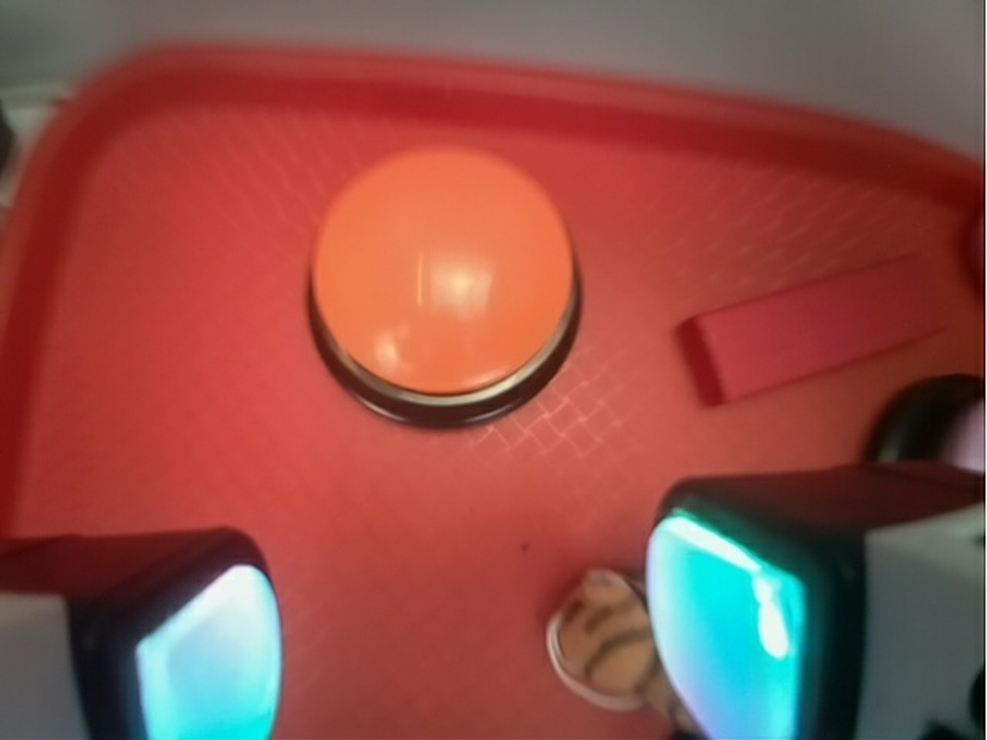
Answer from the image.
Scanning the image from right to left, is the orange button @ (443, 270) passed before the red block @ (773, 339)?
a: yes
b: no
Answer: b
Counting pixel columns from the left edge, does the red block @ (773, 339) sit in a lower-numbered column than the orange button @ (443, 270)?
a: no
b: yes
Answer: a
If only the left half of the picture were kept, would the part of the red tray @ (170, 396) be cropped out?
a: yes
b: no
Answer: b
